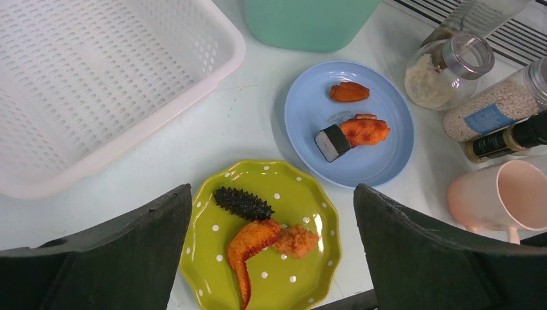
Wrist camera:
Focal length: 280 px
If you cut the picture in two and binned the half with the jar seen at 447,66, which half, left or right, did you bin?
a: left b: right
b: right
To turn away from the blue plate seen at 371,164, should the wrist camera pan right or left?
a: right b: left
b: left
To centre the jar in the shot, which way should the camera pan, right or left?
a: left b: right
b: right
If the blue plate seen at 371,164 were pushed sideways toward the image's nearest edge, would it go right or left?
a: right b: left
a: right
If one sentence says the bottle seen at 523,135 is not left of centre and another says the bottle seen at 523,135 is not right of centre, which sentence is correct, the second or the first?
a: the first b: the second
a: the first
